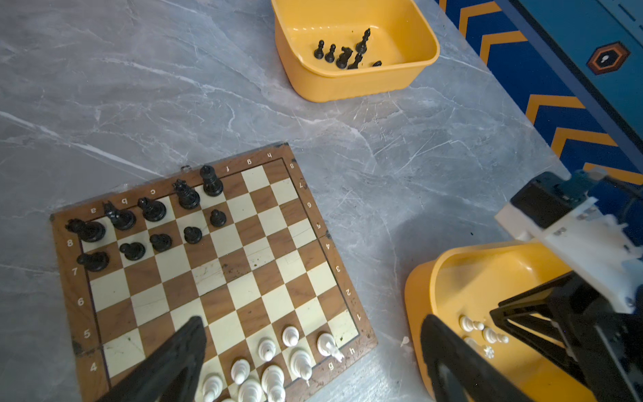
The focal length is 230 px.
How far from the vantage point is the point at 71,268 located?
0.643ft

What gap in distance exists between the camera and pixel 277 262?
24.3 centimetres

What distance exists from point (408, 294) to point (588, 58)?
0.53 metres

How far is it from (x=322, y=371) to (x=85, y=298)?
21.9 cm

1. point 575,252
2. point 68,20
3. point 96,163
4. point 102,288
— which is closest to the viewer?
point 575,252

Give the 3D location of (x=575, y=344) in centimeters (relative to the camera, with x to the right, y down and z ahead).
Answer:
(17.7, 9.3, 16.8)

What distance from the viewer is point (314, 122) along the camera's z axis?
333 millimetres

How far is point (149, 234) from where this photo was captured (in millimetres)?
220

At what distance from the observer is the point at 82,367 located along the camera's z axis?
0.588 ft

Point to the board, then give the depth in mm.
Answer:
(250, 267), 235 mm

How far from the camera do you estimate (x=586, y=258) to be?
0.554ft

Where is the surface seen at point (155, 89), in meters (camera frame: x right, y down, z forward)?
(-0.211, -0.132, 0.284)

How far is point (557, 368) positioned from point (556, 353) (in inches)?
6.48

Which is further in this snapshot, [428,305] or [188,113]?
[188,113]

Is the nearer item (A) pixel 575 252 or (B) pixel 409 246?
(A) pixel 575 252

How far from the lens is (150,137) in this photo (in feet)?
0.86

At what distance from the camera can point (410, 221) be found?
12.71 inches

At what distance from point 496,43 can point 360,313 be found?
0.63 meters
